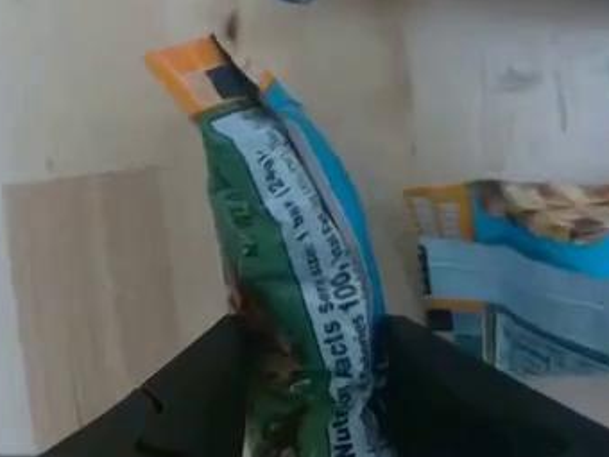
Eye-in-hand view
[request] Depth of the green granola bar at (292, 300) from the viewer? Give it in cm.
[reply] 9.1 centimetres
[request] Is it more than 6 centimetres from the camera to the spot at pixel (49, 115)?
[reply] Yes
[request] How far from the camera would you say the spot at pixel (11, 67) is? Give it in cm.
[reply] 12.3 centimetres
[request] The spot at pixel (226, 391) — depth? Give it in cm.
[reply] 7.7 centimetres
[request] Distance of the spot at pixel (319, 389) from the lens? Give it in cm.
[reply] 9.4 centimetres
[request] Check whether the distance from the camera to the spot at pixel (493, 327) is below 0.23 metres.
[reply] Yes
